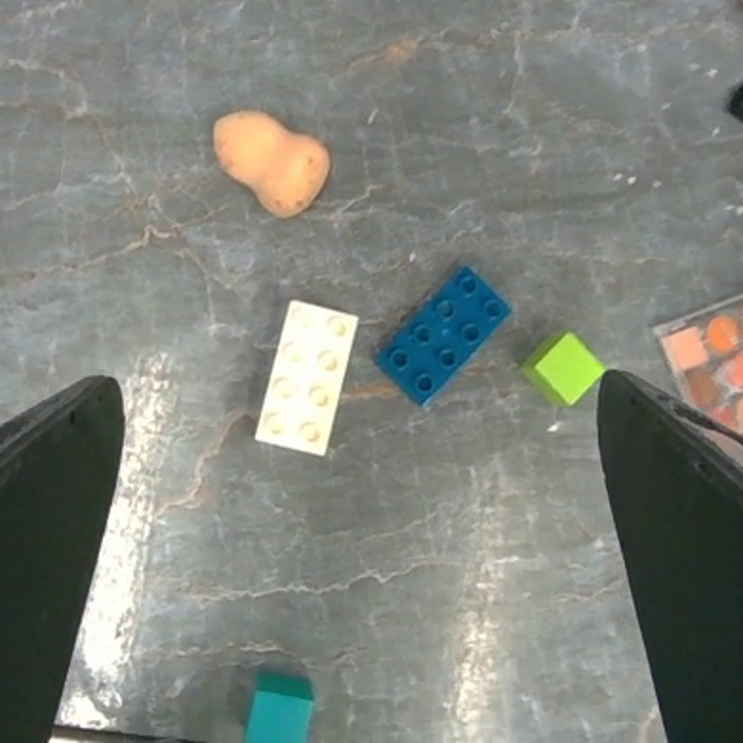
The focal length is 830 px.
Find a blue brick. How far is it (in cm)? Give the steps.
Position in the image: (429, 351)
Edges: (396, 385), (489, 287)
Size in pixels = √((489 − 396)² + (385 − 287)²) = 135 px
Physical size ≈ 6.4 cm
Distance = focal length × physical size ÷ size in pixels = 830 × 6.4 ÷ 135 = 39.3 cm
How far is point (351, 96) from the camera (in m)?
0.404
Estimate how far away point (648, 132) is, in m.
0.424
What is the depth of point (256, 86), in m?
0.399
